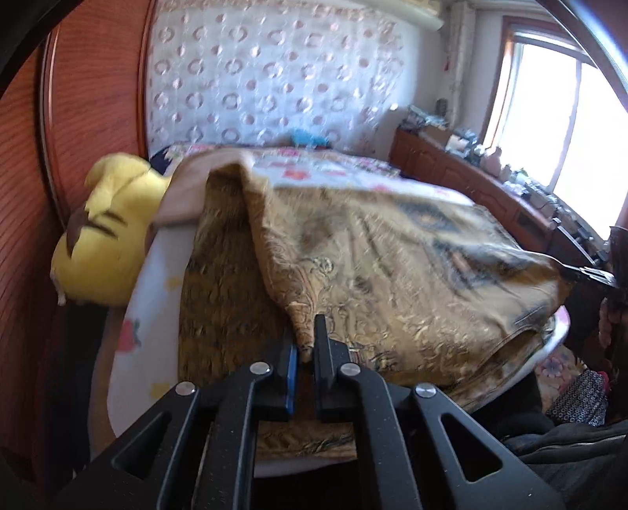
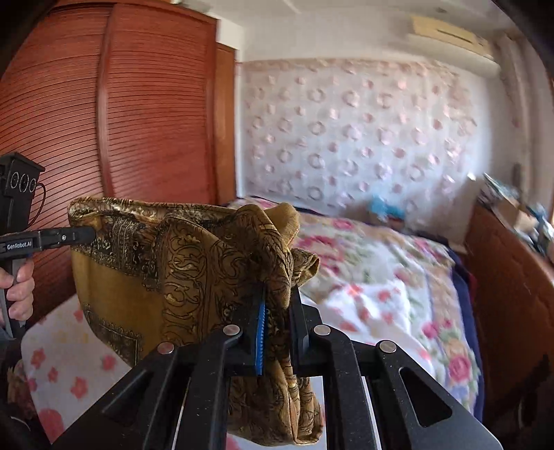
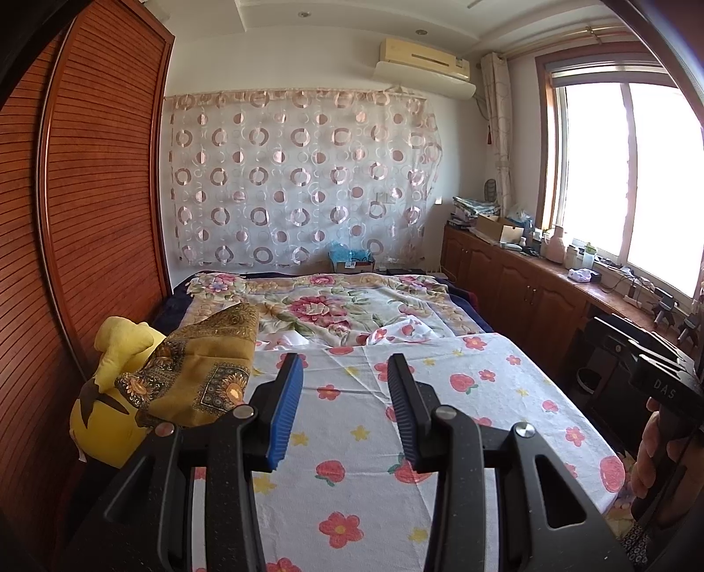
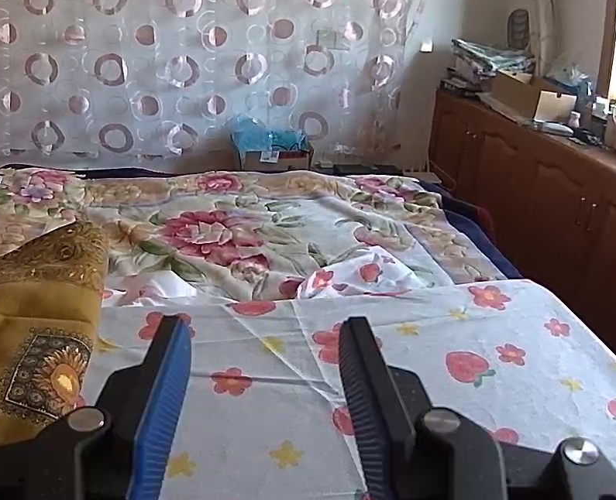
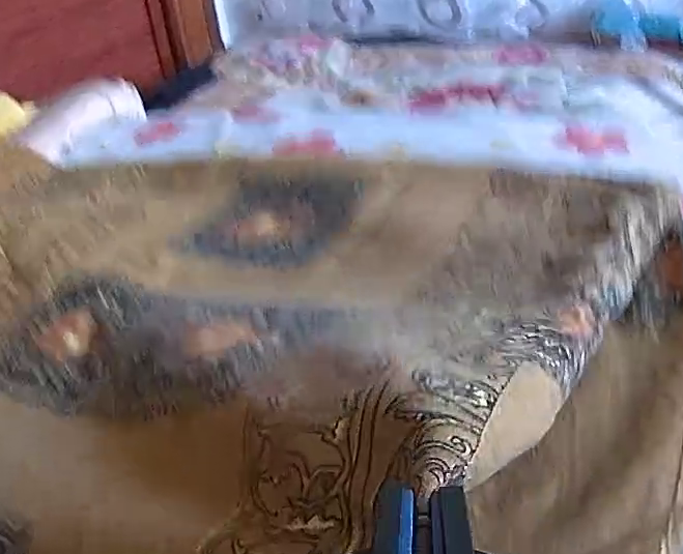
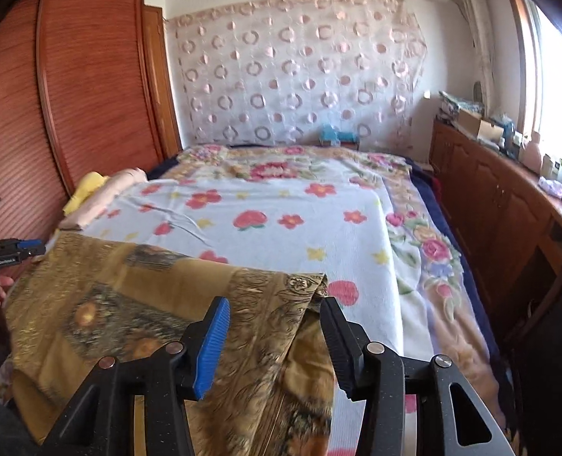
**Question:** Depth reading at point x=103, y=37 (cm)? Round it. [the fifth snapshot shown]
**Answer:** ~131cm

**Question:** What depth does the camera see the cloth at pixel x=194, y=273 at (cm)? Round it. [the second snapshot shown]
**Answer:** ~13cm

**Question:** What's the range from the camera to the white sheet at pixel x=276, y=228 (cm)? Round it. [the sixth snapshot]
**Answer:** ~34cm

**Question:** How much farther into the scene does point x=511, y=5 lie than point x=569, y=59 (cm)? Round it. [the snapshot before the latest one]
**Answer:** ~64cm

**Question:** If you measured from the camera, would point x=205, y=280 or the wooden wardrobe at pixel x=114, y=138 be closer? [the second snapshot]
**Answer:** point x=205, y=280

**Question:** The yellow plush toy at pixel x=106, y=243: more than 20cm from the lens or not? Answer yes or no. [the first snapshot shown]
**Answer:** yes

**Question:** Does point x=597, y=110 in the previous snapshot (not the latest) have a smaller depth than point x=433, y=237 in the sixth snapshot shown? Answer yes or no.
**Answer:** no

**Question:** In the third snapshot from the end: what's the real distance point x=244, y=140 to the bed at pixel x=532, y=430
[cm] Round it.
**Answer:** ~191cm

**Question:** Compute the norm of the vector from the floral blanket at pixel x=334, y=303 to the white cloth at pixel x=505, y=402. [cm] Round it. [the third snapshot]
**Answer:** ~96cm

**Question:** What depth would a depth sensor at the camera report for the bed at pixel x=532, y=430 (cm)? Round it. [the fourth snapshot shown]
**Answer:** ~37cm

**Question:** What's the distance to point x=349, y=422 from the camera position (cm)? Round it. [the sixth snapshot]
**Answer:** ~13cm

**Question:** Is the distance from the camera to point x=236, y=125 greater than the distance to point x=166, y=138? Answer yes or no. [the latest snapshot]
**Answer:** yes

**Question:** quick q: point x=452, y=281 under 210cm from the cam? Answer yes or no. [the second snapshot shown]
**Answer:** yes

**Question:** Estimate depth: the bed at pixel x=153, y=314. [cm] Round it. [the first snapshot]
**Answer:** ~16cm

